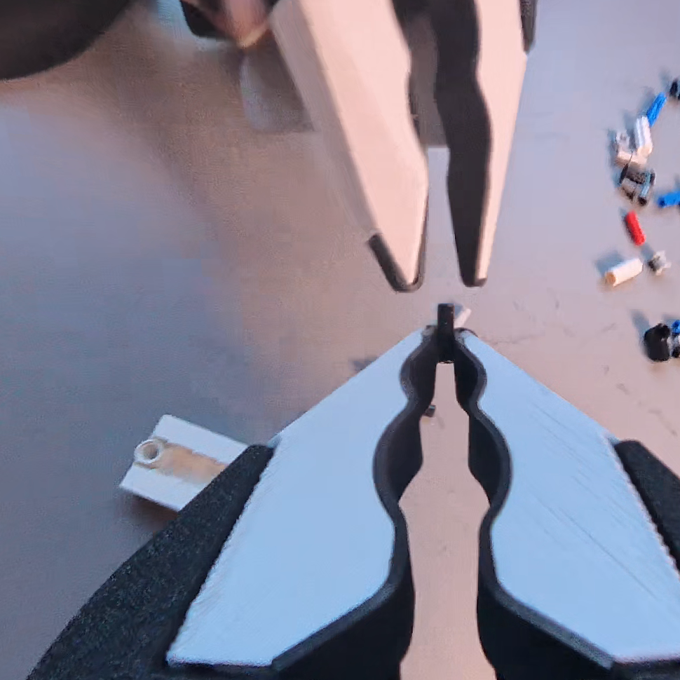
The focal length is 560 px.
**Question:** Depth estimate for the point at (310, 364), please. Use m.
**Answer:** about 0.204 m

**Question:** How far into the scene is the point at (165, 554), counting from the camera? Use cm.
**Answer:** about 8.0 cm

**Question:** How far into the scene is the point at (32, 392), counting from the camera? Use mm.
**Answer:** about 191 mm

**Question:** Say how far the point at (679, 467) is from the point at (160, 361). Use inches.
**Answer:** about 7.8 in

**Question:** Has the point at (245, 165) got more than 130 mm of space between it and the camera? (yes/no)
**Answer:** yes

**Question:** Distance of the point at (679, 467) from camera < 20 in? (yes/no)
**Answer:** yes

